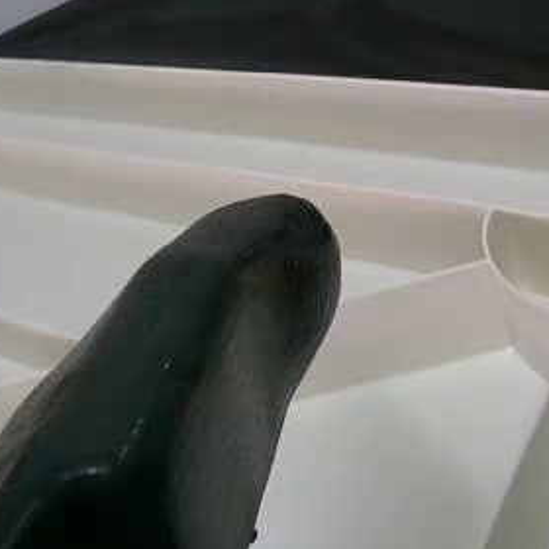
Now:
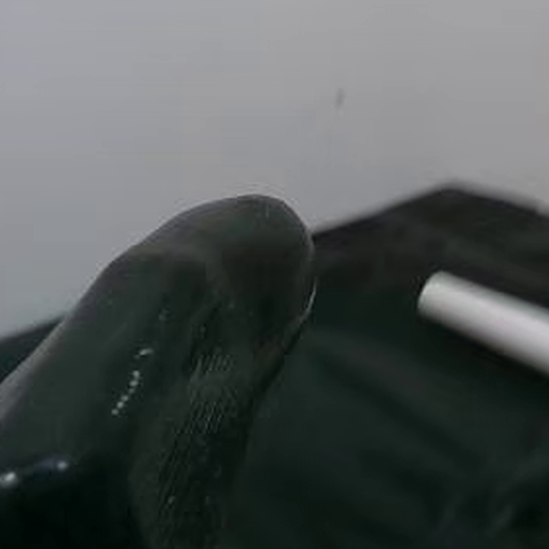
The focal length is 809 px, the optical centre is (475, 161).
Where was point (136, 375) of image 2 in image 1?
on the gripper
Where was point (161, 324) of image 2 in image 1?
on the gripper
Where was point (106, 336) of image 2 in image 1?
on the gripper
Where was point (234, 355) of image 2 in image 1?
on the gripper
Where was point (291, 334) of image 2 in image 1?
on the gripper
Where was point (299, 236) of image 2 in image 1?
on the gripper
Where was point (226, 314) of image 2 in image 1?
on the gripper
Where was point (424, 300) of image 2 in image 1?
out of view
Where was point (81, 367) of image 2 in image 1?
on the gripper
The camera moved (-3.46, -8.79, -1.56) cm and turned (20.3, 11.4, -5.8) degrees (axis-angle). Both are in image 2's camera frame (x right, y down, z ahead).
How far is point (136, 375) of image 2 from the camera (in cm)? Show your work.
Match in image 1: it moves with the camera, so can't triangulate
Depth by eye ≈ 6.2 cm
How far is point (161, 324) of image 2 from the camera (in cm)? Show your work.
Match in image 1: it moves with the camera, so can't triangulate
Depth by eye ≈ 6.7 cm
